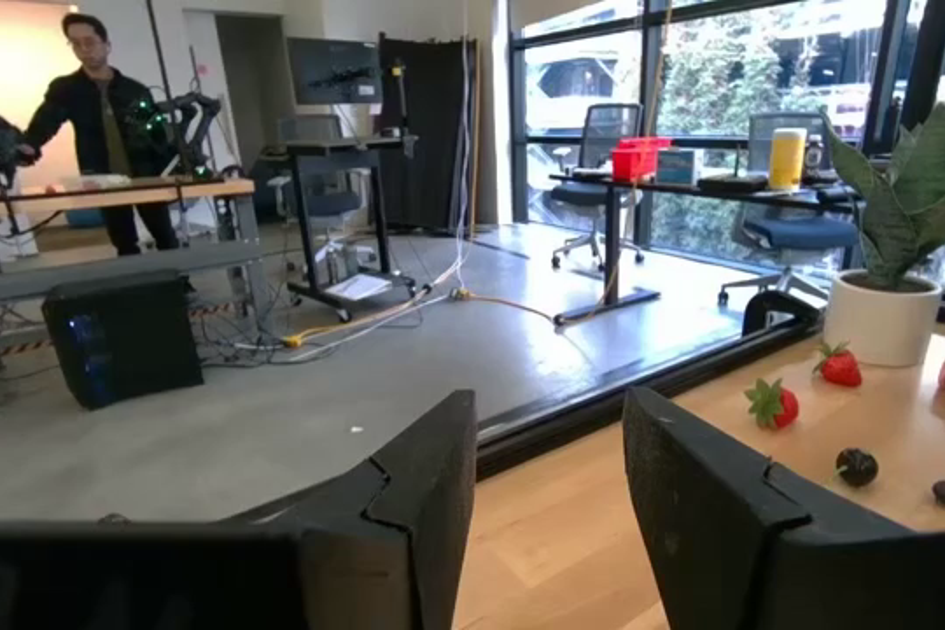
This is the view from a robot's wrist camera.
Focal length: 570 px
Where should a highlight box go to cover the dark berry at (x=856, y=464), left or right?
a. right
b. left
a
If this photo were cropped to just its right half, would most of the small strawberry at (x=774, y=408) survive the crop?
a. yes
b. no
a
Would the dark berry sit on the left once the photo is rotated through 180 degrees?
a. no
b. yes
b
Dragging the small strawberry at (x=774, y=408) to the right in the image: toward the centre or away from the centre?
a. away from the centre
b. toward the centre
a
